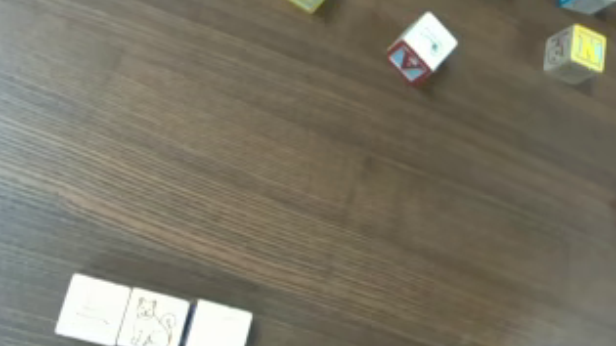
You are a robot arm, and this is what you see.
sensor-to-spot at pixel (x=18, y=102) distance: 34.8 centimetres.
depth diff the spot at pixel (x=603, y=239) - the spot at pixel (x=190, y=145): 9.0 centimetres.
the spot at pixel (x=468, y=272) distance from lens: 42.2 centimetres.
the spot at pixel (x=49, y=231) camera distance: 34.1 centimetres.
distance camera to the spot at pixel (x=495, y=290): 42.6 centimetres.
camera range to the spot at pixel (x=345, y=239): 39.7 centimetres.
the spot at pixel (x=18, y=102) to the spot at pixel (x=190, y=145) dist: 9.6 centimetres.
